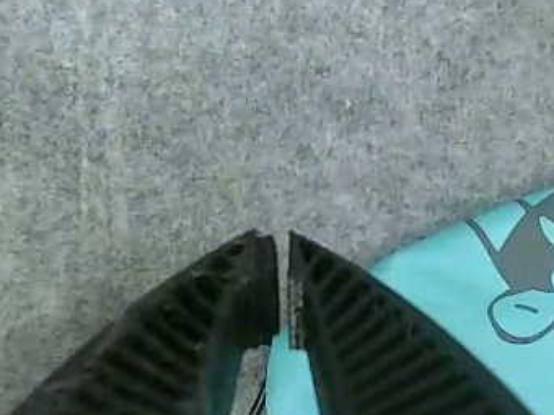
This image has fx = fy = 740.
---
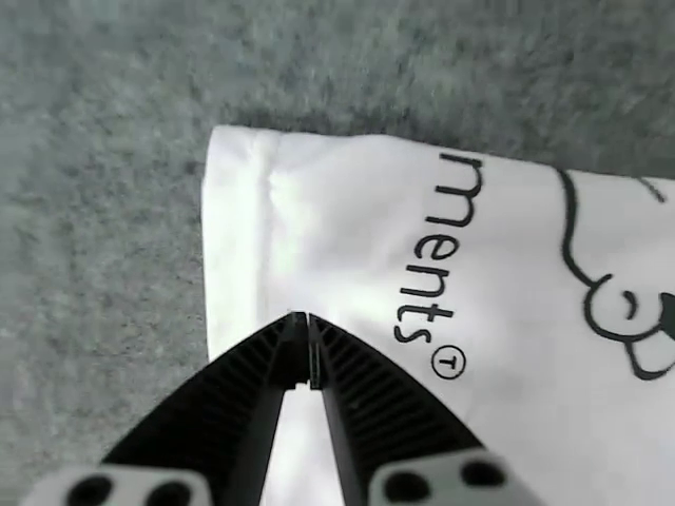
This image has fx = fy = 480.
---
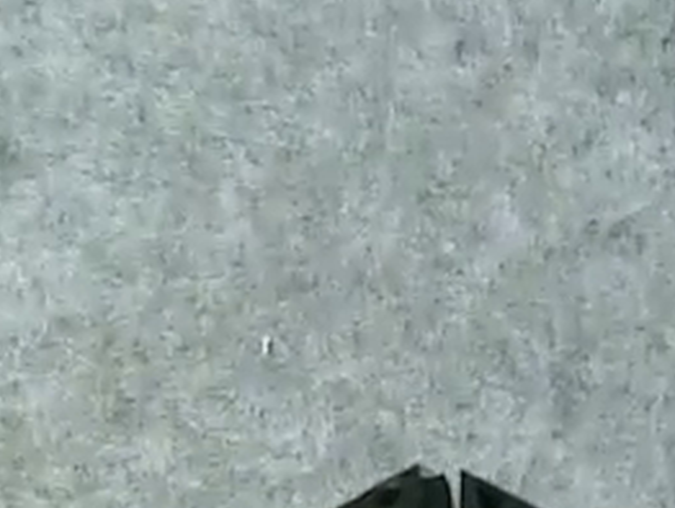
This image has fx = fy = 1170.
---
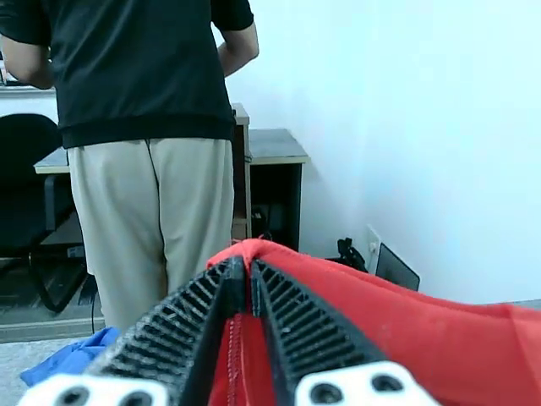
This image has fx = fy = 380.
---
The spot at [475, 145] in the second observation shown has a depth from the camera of 5.3 inches.
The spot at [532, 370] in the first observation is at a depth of 9.6 inches.
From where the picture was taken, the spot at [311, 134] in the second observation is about 5.3 inches away.
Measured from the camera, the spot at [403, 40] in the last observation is 43.4 inches away.
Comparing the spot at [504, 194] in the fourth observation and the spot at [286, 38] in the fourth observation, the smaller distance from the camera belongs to the spot at [504, 194] in the fourth observation.
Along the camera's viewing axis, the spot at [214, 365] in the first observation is 4.1 inches out.
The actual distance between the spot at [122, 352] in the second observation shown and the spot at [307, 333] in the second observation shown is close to 3.0 inches.
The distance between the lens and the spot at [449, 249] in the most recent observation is 38.4 inches.
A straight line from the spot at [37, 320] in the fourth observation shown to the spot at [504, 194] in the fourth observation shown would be 67.8 inches long.
